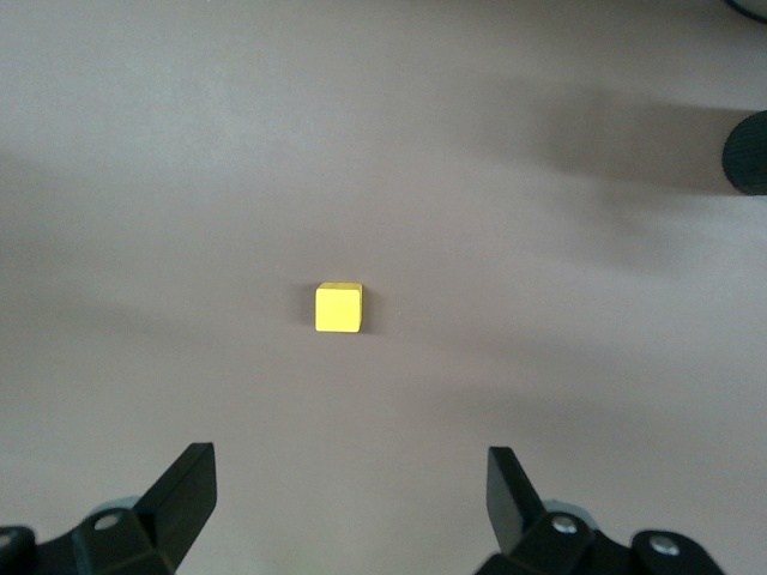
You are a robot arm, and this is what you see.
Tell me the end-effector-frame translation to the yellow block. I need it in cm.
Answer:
I'd say 3.8 cm left, 0.6 cm up and 36.4 cm forward.
